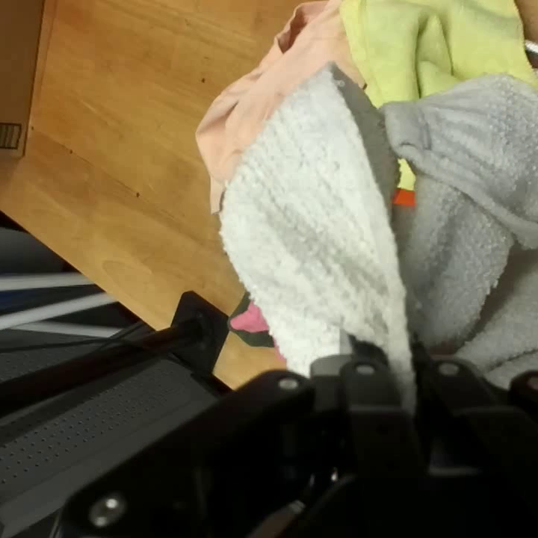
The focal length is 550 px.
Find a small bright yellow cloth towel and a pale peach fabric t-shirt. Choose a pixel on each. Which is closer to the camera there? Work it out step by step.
Small bright yellow cloth towel: pixel (428, 43), depth ≈ 42.1 cm
Pale peach fabric t-shirt: pixel (308, 47), depth ≈ 49.9 cm
Comparison: 42.1 < 49.9
Closer: small bright yellow cloth towel
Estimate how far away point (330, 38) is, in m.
0.493
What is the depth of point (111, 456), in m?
1.267
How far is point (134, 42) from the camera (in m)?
0.673
